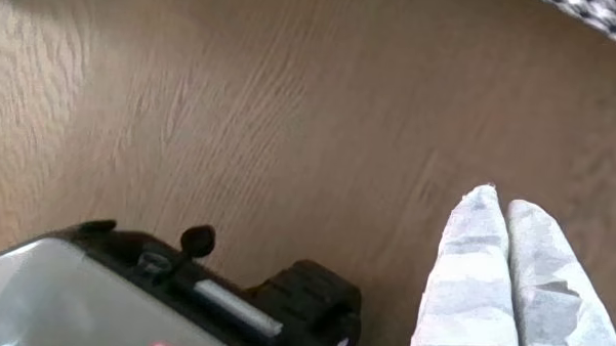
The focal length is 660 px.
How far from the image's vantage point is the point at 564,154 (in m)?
0.543

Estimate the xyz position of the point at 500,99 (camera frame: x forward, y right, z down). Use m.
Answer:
(0.566, 0.167, -0.064)

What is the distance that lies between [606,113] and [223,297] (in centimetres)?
33.8

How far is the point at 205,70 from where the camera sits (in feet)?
2.334

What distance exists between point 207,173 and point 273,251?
0.350 ft

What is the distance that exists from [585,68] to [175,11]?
1.349ft

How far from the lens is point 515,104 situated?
0.560 m

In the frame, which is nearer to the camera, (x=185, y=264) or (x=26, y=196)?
(x=185, y=264)

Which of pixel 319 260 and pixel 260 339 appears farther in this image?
pixel 319 260

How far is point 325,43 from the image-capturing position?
64.4 centimetres

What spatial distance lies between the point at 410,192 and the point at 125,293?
10.70 inches

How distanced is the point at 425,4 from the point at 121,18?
1.098 feet

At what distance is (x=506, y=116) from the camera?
0.564 metres

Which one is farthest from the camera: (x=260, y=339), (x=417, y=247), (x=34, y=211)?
(x=34, y=211)

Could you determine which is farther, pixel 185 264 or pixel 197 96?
pixel 197 96

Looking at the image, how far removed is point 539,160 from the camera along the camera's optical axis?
0.553 m

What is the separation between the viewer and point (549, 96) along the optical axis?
1.792ft

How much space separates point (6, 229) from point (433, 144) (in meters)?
0.540

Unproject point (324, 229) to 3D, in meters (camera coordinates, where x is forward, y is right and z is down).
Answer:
(0.656, 0.018, 0.056)

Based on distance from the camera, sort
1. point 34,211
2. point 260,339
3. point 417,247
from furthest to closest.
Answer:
point 34,211
point 417,247
point 260,339

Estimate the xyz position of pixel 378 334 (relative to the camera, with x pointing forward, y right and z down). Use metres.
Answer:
(0.635, 0.069, 0.157)

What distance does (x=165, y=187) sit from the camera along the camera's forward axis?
74.6 cm

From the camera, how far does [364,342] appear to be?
0.643 m
